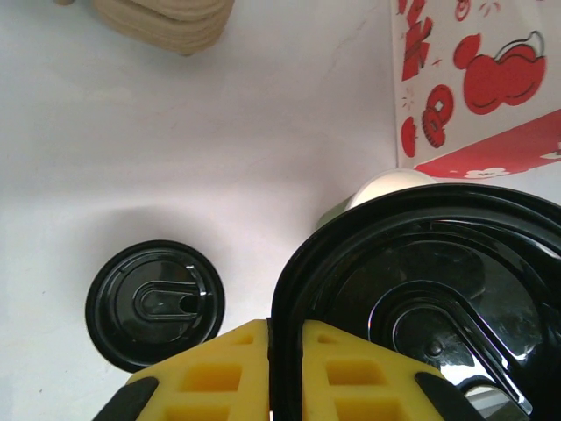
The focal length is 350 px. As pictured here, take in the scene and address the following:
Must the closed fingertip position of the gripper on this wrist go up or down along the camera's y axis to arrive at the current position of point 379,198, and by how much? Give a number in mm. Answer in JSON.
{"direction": "up", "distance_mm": 38}

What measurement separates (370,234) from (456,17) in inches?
10.37

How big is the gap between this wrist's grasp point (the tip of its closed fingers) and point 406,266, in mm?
43

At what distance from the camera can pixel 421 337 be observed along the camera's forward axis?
10.6 cm

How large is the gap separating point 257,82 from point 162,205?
14.6 centimetres

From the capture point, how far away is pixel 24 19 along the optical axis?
287 millimetres

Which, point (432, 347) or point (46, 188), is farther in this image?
point (46, 188)

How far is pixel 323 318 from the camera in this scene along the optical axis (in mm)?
105

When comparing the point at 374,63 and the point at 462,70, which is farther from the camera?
the point at 374,63

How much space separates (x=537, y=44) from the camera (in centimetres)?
20.6

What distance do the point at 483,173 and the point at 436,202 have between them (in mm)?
273

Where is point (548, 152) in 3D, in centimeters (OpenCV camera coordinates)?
(20.0, -4.3, 25.5)

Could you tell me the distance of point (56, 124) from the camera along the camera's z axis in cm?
28.3

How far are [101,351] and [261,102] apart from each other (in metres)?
0.242

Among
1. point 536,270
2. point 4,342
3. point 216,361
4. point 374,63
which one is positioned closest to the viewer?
point 216,361

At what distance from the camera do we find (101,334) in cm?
22.0

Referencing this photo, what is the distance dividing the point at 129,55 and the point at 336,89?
196 mm

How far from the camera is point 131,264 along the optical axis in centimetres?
23.4

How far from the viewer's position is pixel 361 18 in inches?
14.45

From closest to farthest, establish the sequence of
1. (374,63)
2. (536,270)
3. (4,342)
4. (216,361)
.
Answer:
(216,361) < (536,270) < (4,342) < (374,63)

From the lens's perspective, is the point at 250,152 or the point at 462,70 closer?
the point at 462,70

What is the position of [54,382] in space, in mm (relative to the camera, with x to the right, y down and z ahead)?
(-172, 131, 259)

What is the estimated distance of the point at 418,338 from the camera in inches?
4.16

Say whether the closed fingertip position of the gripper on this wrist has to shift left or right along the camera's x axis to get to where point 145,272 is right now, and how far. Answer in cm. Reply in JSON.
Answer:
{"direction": "left", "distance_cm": 9.7}

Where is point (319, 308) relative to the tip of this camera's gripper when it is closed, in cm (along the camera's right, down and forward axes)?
(1.0, -0.6, 0.8)

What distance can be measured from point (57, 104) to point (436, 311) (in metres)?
0.318

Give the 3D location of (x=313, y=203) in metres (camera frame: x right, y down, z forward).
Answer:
(0.030, -0.006, 0.327)
